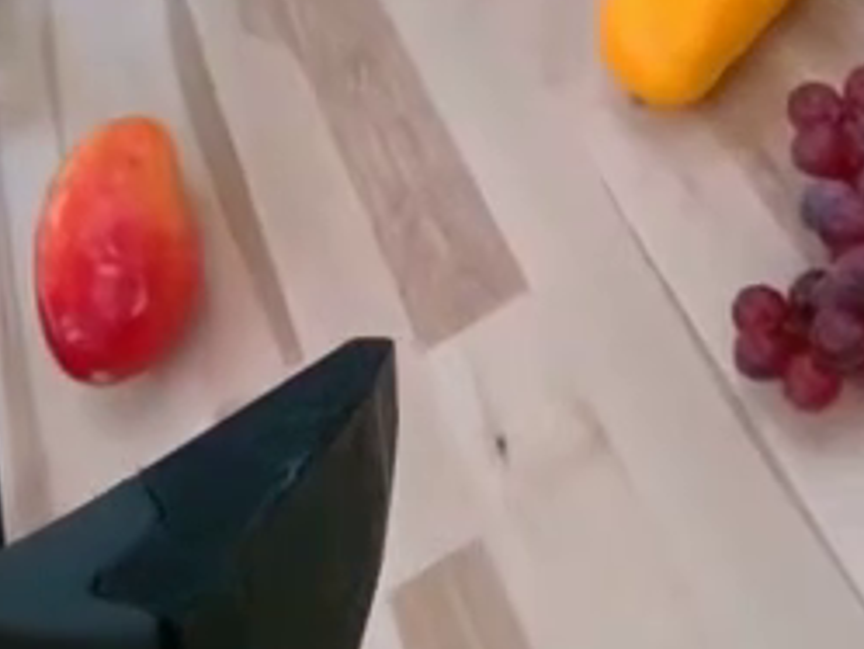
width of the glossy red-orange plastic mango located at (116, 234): 6.2 cm
